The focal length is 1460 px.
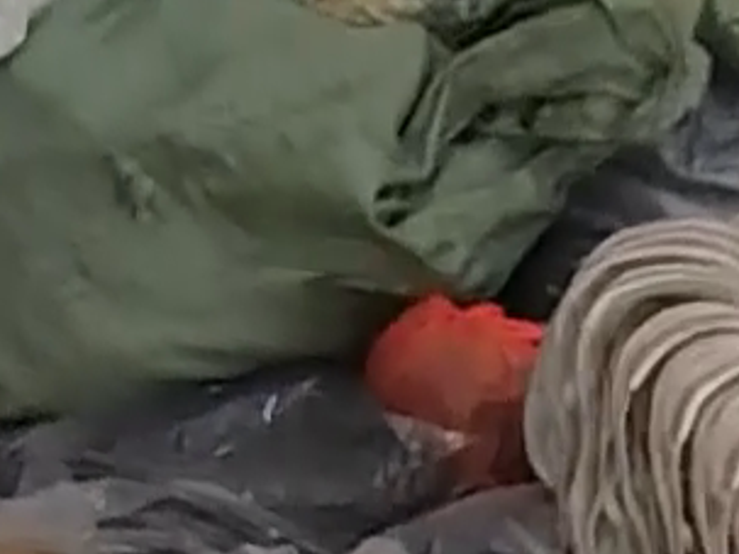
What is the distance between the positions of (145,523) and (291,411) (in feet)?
0.511

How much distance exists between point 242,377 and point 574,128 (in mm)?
371

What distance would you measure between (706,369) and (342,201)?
38.4cm

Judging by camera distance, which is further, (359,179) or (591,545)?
(359,179)

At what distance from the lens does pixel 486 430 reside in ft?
3.824

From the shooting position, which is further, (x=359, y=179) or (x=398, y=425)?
(x=359, y=179)

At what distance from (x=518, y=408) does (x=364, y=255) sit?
0.175 metres

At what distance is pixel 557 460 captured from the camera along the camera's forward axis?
3.670ft

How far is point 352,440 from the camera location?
1.219 m

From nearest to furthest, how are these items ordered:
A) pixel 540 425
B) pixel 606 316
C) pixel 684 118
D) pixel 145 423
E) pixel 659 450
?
pixel 659 450, pixel 606 316, pixel 540 425, pixel 145 423, pixel 684 118

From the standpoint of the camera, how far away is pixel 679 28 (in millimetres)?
1297

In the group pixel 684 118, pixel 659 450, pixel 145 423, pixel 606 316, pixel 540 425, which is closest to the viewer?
pixel 659 450

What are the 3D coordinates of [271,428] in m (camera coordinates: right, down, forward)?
(-0.084, 0.130, 1.245)

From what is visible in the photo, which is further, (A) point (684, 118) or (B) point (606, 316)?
(A) point (684, 118)

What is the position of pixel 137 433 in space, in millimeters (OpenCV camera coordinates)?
(-206, 139, 1284)

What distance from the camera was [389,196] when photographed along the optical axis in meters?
1.397

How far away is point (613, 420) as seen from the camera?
3.127 feet

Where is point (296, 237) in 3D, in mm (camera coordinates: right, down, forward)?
(-60, -32, 1200)

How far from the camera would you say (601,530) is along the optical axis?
98.6cm

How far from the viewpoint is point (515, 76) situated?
1291 millimetres

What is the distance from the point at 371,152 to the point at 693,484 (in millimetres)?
550

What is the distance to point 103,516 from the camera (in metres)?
1.221

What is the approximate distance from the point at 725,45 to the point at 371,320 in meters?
0.562
